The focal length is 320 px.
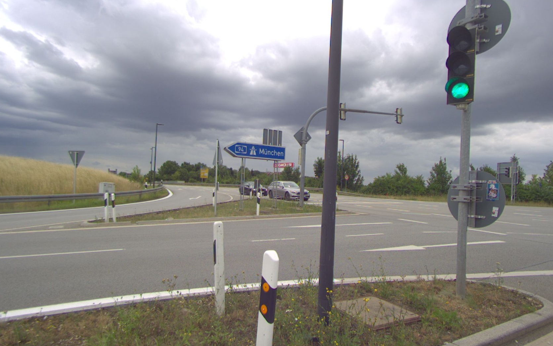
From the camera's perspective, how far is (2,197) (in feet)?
49.5

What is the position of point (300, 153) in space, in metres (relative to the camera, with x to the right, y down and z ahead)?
(1.36, -1.08, 18.63)

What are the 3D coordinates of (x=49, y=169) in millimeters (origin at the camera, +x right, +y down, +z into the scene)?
(-19857, -288, 27897)

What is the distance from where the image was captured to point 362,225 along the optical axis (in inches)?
443

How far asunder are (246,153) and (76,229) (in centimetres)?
940

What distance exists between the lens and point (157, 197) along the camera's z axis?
25335mm

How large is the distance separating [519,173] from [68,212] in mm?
45049

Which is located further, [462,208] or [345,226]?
[345,226]

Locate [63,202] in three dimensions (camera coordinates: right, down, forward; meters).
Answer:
(-11.82, 1.58, 17.62)

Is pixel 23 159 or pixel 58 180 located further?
pixel 23 159

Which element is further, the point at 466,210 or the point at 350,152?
the point at 350,152

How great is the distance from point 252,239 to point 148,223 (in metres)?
4.69

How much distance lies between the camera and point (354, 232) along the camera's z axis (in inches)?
383

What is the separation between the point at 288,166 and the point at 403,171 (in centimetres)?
2654

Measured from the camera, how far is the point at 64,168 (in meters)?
28.9

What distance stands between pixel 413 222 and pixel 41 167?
97.8 ft

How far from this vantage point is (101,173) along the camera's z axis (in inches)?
1272

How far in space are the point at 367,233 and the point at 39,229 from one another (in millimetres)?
9786

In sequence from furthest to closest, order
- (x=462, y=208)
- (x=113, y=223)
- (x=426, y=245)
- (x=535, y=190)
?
(x=535, y=190)
(x=113, y=223)
(x=426, y=245)
(x=462, y=208)

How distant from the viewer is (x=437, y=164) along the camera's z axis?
42368 mm

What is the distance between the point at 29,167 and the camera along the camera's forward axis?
1053 inches

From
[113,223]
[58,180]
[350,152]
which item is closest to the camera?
[113,223]

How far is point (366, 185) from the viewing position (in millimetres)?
45213
